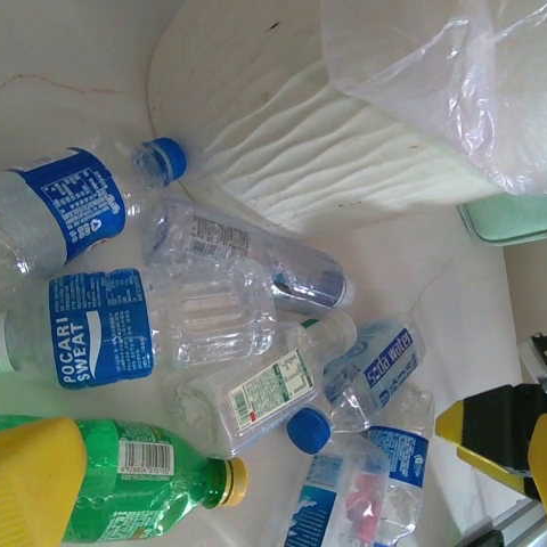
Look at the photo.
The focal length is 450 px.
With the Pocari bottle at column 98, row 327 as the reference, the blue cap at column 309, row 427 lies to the right in the picture.
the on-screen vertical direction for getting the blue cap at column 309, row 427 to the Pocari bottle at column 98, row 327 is up
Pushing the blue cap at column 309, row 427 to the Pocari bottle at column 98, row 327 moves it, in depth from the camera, closer
